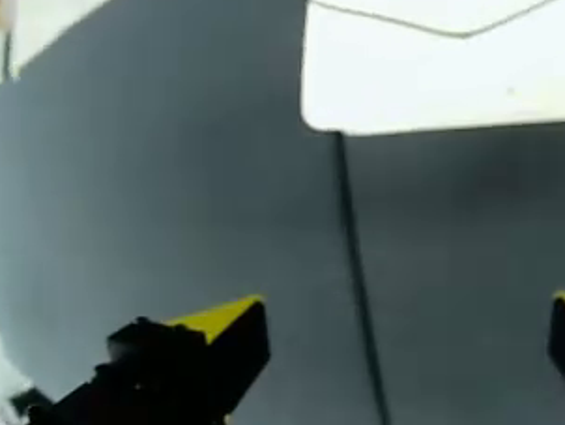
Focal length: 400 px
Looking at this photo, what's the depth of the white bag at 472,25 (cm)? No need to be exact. Roughly 18 cm.
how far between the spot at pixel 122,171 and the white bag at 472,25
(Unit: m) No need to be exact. approx 0.38 m
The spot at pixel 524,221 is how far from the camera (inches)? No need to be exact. It's 9 in away.
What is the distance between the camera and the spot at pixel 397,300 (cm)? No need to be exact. Roughly 29 cm from the viewpoint.
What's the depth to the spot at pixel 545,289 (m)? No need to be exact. Depth: 0.24 m.
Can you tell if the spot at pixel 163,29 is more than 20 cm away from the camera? Yes.
